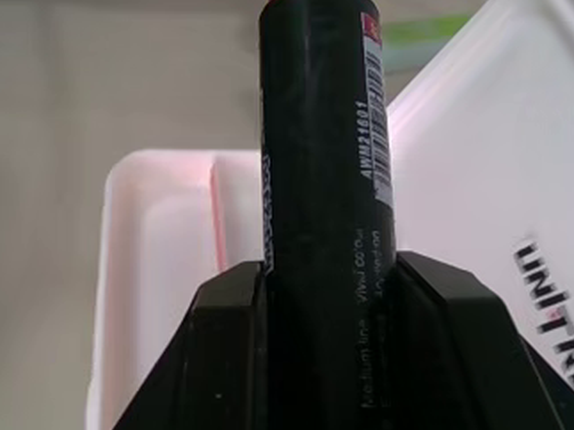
Farther one, the spot at pixel (100, 375) or the spot at pixel (48, 242)? -> The spot at pixel (48, 242)
How far back from the lens is the spot at pixel (43, 240)? Give it in cm. -> About 25.9 cm
Give the 3D distance separating the spot at pixel (382, 279) and the spot at pixel (43, 240). Give it in cm. -> About 19.8 cm
